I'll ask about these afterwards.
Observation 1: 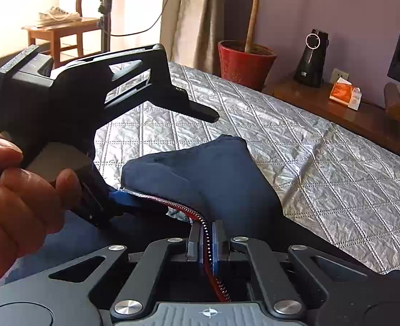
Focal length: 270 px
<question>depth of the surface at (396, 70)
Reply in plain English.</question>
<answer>In this image, the depth of the surface at (396, 70) is roughly 0.784 meters.</answer>
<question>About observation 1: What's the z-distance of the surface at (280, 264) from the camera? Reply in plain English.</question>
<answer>Looking through the camera, the surface at (280, 264) is about 0.075 meters away.</answer>
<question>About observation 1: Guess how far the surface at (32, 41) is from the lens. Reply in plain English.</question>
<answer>From where the picture was taken, the surface at (32, 41) is about 1.229 meters away.</answer>
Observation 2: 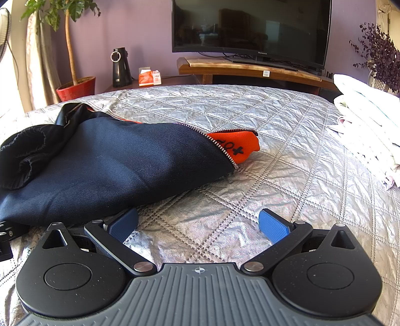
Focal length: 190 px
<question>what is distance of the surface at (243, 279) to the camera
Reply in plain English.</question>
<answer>Along the camera's viewing axis, the surface at (243, 279) is 0.051 meters out.</answer>
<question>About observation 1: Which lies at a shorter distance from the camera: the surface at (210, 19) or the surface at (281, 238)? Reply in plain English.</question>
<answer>In the comparison between the surface at (210, 19) and the surface at (281, 238), the closer to the camera is the surface at (281, 238).</answer>
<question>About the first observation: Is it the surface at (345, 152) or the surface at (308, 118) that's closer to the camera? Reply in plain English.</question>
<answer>Of the two, the surface at (345, 152) and the surface at (308, 118), the one nearest the camera is the surface at (345, 152).</answer>
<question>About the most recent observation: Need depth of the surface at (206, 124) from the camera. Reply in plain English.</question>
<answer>Measured from the camera, the surface at (206, 124) is 0.287 meters away.</answer>
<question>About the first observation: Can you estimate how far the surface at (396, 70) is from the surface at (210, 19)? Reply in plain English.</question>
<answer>A straight line from the surface at (210, 19) to the surface at (396, 70) would be 0.829 meters long.</answer>
